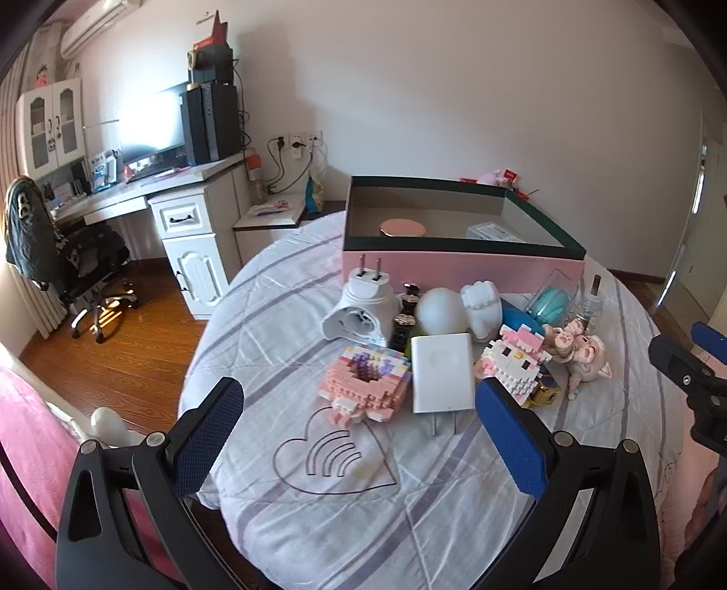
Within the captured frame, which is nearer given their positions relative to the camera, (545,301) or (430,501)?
(430,501)

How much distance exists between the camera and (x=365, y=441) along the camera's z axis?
151mm

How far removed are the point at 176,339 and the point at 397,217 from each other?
1267mm

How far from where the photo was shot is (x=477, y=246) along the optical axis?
0.244 metres

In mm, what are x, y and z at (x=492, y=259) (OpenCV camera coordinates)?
(132, -38, 248)

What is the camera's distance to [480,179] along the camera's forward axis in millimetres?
1237

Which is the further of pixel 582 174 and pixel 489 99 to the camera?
pixel 582 174

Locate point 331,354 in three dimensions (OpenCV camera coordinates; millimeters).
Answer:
(-19, 42, 208)

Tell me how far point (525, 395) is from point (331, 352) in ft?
0.468

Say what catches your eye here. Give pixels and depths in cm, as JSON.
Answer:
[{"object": "white plug adapter", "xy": [361, 309], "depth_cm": 20.1}, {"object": "monitor", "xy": [154, 125], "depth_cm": 97.9}, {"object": "white charger", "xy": [440, 371], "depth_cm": 16.1}, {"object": "striped white cloth", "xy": [363, 513], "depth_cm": 11.5}, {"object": "pink brick model", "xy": [365, 384], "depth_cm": 16.2}, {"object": "pink disc", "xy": [404, 226], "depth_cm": 26.5}]

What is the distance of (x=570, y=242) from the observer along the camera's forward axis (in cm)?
26.6

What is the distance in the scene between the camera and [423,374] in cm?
16.3

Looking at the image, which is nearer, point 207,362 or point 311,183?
point 207,362

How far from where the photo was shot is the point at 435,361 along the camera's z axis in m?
0.165

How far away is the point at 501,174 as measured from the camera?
1.201 metres

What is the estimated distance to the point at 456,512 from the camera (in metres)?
0.111

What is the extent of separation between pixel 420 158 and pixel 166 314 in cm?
162.6

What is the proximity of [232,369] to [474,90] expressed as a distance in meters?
1.557
